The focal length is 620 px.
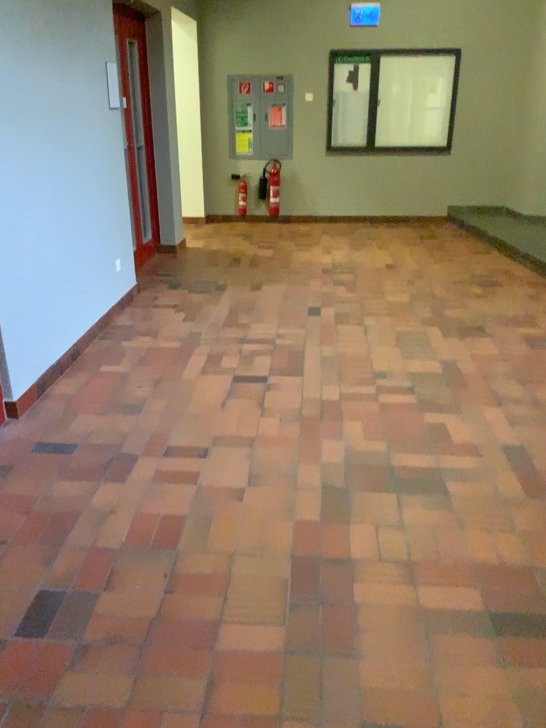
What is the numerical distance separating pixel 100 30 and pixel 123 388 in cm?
242

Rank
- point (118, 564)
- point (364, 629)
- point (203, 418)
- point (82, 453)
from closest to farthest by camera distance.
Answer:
point (364, 629) → point (118, 564) → point (82, 453) → point (203, 418)

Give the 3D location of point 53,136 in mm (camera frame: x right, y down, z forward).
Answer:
(-1198, -1244, 3384)

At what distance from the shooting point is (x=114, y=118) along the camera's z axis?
14.5ft

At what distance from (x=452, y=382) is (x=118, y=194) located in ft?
9.05

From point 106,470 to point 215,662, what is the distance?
1.13 metres

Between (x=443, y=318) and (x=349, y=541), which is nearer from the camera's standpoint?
(x=349, y=541)

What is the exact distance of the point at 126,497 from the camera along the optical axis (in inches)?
98.1

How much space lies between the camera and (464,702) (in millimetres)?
1650

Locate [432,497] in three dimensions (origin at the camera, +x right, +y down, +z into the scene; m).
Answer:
(0.63, 0.53, 2.49)

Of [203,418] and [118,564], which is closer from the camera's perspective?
[118,564]

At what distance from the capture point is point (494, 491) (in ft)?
8.33

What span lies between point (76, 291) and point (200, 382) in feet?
3.38

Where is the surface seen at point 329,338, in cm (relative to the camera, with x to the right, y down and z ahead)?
(38, -17, 416)

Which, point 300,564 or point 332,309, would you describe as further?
point 332,309

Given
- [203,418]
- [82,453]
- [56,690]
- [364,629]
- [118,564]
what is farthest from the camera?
[203,418]

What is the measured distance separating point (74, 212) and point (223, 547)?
2.40 metres

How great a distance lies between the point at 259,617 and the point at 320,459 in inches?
37.7

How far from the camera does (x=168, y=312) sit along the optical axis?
15.3 ft

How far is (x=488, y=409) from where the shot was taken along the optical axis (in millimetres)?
3210

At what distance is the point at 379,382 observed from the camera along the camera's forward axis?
351 cm

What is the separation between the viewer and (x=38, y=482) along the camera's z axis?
8.51 ft

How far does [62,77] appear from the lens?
137 inches
